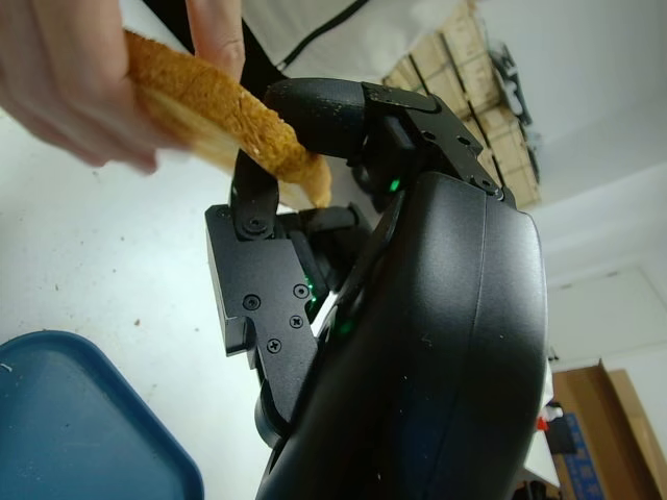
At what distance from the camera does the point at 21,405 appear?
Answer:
Somewhere near 16.3 centimetres.
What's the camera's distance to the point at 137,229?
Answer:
Approximately 26.4 centimetres.
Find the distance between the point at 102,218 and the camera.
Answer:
Depth: 24.3 centimetres.
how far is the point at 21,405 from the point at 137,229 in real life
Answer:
Best guess: 14.2 centimetres.
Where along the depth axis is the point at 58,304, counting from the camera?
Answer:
About 19.8 centimetres.
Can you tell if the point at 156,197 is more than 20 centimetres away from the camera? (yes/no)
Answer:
Yes.
